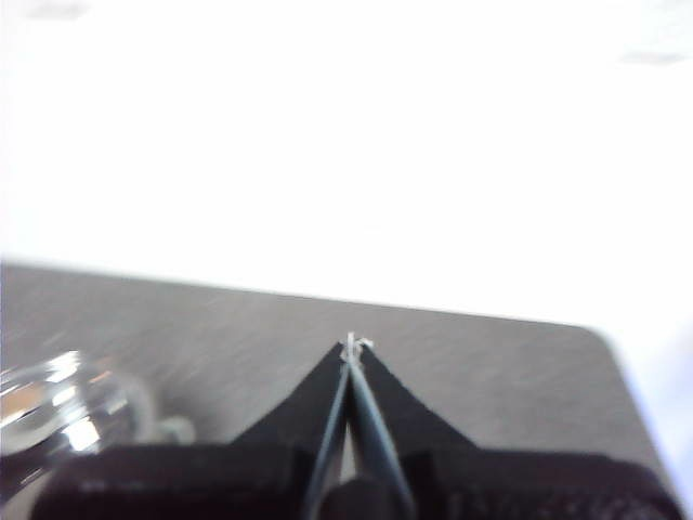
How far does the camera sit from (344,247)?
2.931 ft

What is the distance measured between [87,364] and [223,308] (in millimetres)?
327

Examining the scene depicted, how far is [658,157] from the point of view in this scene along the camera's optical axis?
0.720m

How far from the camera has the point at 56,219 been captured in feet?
3.065

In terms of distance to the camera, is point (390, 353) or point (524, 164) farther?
point (390, 353)

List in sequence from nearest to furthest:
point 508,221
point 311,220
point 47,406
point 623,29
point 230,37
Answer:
point 47,406
point 623,29
point 230,37
point 508,221
point 311,220

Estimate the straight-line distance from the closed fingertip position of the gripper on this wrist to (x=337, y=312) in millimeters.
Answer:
773

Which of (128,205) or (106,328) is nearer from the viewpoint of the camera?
(106,328)

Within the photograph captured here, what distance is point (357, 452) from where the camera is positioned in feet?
0.346

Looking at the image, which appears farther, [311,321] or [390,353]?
[311,321]

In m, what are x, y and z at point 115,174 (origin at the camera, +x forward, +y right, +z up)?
(0.870, -0.425, 0.148)

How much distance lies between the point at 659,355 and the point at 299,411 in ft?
3.317

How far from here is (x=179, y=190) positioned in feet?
2.859

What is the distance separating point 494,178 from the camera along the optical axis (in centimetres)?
78.1

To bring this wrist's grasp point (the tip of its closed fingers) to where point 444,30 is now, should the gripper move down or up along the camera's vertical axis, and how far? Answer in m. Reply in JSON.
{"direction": "up", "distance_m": 0.340}

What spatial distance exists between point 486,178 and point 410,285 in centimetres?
24.7

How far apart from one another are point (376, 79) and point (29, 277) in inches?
29.10

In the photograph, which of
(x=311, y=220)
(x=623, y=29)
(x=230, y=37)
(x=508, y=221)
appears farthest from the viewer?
(x=311, y=220)

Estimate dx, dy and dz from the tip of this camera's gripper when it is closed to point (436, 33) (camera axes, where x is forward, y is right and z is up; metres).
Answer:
(0.546, 0.113, 0.339)

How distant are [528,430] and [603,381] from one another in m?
0.186

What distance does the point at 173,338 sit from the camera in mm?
815

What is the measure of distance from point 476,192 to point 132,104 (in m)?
0.577

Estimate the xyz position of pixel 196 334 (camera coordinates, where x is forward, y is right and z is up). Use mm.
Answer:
(827, -268, -128)

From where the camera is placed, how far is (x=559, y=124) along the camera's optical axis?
2.359ft

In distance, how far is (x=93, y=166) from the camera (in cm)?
86.5

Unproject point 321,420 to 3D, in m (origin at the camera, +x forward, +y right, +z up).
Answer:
(0.087, -0.006, -0.029)

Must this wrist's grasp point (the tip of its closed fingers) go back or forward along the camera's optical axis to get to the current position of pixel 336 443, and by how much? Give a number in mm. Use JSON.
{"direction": "back", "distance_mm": 30}
